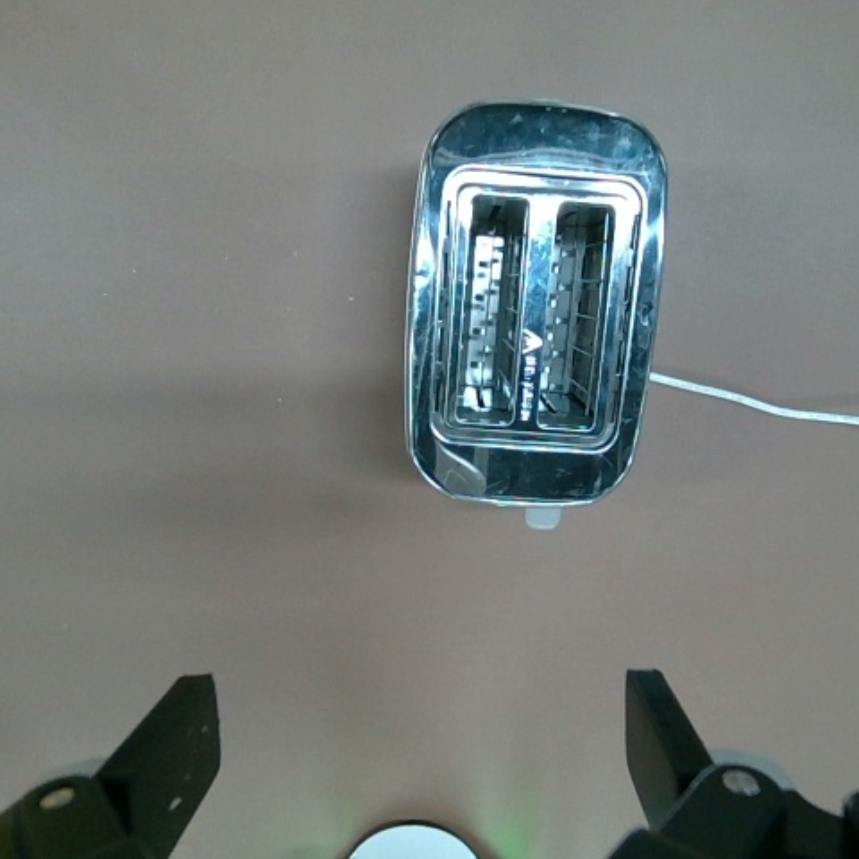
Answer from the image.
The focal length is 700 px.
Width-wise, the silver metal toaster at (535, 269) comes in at 0.154 m.
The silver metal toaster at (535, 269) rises 0.182 m from the table.
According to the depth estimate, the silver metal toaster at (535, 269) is 0.422 m from the camera.
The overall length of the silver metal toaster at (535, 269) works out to 0.246 m.
